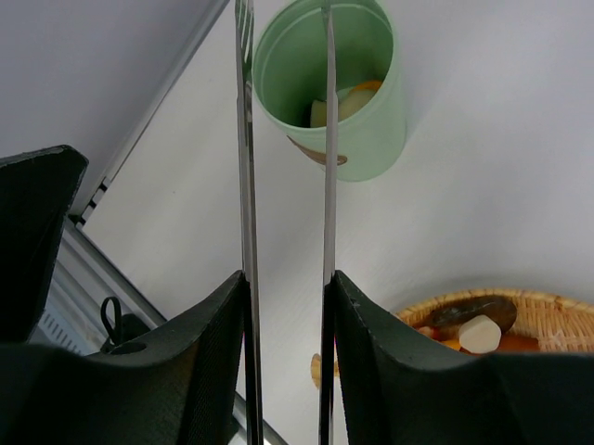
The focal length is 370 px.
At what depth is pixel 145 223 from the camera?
1.531 ft

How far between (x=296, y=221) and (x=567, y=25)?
321mm

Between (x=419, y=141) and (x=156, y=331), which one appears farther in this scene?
(x=419, y=141)

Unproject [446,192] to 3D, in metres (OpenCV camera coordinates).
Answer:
(0.147, -0.033, 0.356)

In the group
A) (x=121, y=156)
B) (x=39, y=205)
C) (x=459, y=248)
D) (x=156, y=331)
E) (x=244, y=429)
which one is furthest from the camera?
(x=121, y=156)

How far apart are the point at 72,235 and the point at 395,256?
438 millimetres

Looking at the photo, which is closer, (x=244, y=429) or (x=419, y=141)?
(x=419, y=141)

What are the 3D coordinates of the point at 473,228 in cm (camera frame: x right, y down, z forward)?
(16.9, 0.3, 34.5)

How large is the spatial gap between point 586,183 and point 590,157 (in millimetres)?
24

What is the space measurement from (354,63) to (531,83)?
17.1cm

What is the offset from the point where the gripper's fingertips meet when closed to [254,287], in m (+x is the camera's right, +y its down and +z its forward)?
(-0.044, 0.050, 0.260)

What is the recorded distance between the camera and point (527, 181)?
0.34 m

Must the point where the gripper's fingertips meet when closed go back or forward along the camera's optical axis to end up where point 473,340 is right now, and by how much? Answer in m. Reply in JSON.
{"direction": "forward", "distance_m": 0.149}

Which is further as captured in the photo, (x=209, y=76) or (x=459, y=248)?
(x=209, y=76)

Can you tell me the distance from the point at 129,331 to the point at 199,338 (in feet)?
1.36

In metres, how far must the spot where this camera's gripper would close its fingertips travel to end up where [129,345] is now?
0.08

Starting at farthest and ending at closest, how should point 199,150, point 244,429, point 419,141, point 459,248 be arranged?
point 199,150, point 244,429, point 419,141, point 459,248

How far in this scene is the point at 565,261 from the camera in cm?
31.9

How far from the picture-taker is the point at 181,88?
473 mm

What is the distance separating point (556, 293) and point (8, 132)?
23.80 inches

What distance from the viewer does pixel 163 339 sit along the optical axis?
3.14 inches

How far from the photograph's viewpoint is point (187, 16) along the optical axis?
0.51 metres

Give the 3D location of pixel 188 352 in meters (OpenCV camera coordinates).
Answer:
(-0.021, 0.025, 0.070)

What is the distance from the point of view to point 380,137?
0.944ft

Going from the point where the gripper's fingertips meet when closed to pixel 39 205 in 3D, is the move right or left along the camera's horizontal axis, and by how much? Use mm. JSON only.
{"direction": "left", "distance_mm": 91}

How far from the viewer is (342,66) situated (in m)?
0.35

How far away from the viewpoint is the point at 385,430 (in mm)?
64
